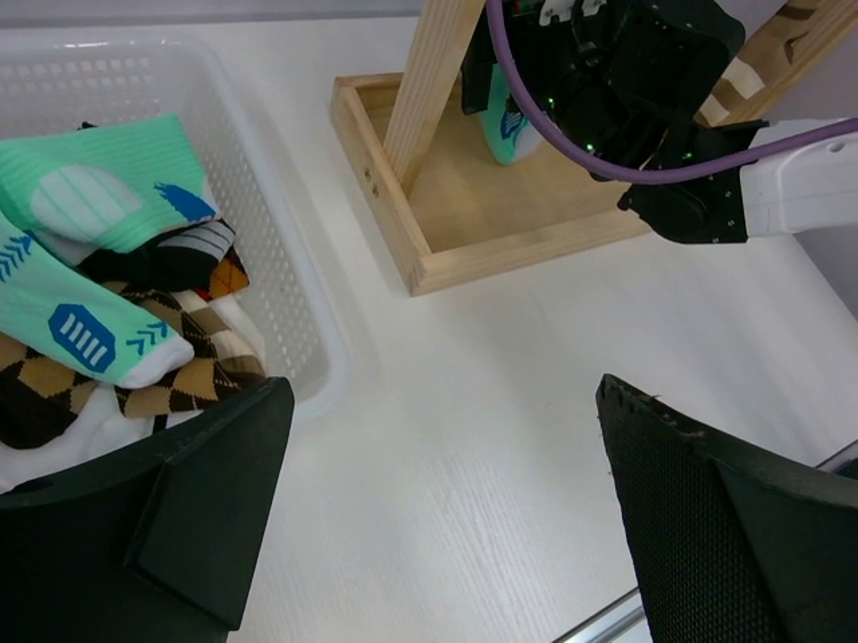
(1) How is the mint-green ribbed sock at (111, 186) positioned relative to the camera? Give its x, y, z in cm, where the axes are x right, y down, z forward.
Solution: [-19.8, -8.3, 31.7]
